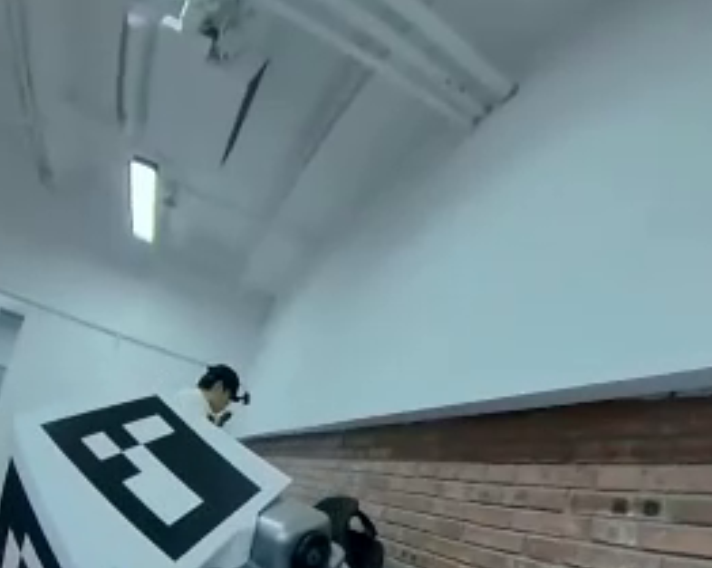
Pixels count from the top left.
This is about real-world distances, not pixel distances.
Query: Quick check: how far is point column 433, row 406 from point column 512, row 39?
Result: around 1.72 meters
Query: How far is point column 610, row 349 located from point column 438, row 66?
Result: around 1.44 meters
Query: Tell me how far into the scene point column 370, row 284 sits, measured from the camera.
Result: around 2.22 meters
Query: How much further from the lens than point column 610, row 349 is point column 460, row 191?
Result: around 1.00 meters
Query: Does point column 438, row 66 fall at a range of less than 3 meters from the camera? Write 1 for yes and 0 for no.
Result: 1
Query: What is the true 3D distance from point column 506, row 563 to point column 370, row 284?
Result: around 1.59 meters
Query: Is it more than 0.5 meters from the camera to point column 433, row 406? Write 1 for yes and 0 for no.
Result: 1
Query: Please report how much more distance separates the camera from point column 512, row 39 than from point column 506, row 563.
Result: around 1.02 meters
